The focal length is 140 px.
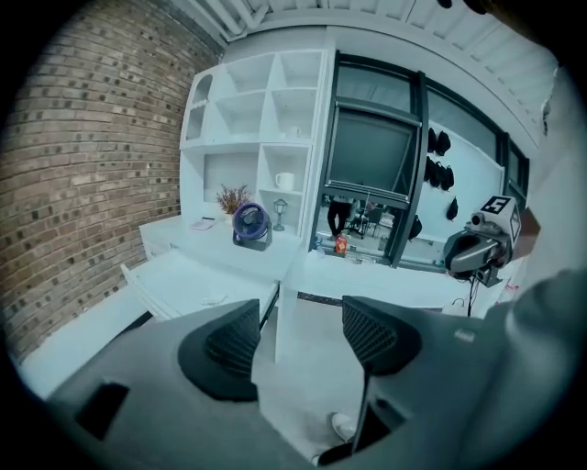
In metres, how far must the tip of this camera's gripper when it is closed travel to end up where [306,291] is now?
1.287

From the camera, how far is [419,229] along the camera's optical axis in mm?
1133

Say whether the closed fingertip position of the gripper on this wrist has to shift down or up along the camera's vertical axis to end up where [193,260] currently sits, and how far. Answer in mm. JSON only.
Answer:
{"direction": "down", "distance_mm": 73}

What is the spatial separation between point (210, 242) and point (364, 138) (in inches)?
58.44

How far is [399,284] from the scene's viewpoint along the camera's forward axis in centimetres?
114.7

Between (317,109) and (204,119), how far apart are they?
0.728 metres

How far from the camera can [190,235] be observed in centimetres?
63.5

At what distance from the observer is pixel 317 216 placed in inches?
52.39

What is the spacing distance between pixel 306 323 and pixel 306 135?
144.5cm

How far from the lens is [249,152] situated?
3.231 feet

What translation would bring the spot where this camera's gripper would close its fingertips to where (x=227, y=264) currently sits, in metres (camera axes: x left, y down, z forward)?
(0.256, 0.060, 0.354)

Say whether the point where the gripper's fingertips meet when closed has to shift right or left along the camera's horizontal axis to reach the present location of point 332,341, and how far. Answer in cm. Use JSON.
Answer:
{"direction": "right", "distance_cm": 28.3}

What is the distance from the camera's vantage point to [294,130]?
2.236 feet

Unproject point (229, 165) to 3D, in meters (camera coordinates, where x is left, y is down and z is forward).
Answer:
(0.560, -0.577, 1.045)

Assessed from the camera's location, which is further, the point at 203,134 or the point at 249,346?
the point at 203,134

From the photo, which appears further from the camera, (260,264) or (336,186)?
(336,186)

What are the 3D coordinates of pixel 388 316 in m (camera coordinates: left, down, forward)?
(-0.044, 0.039, 0.053)

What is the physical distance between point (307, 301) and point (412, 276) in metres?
1.180

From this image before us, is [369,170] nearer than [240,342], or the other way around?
[240,342]

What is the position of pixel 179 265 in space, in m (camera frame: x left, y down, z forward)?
(0.554, 0.154, 0.538)

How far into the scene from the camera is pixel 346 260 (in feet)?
4.489

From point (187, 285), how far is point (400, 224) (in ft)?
5.678

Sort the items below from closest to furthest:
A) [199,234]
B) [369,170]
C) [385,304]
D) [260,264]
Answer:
[385,304] → [260,264] → [199,234] → [369,170]

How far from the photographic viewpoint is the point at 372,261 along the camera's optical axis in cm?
132.8

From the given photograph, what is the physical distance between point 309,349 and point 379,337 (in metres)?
1.125

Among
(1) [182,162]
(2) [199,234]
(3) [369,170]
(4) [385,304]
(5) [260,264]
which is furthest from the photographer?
(3) [369,170]

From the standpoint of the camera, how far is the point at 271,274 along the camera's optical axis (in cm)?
45.2
